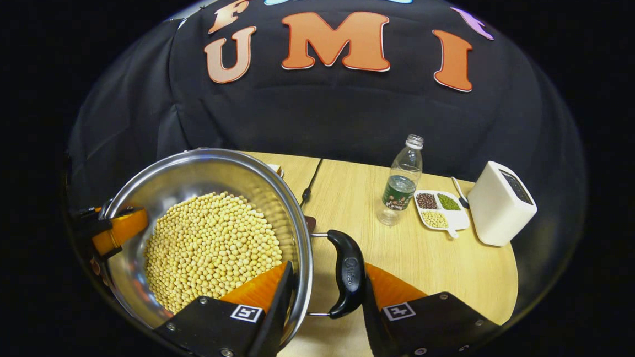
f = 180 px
Could you estimate how far the wooden table located at (x=407, y=260) is from the camera (centimeters)? No need to be exact. Use a full sentence.

In camera coordinates, the wooden table located at (x=407, y=260) has a depth of 29cm.

camera to the pot located at (x=203, y=166) distance pls
Report lengths in centimeters. No need to be exact. Use a full sentence.

The distance from the camera to the pot located at (x=203, y=166) comes out to 19cm.

How much distance separates the camera from the spot at (x=252, y=296) (centimeters)? No need to be exact. Tell me briefly.

The spot at (x=252, y=296) sits 7cm from the camera.

If I'm looking through this camera, how far away is the spot at (x=451, y=227) (centimeters)? No need to be exact. Use a full sentence.

The distance from the camera to the spot at (x=451, y=227) comes out to 33cm.

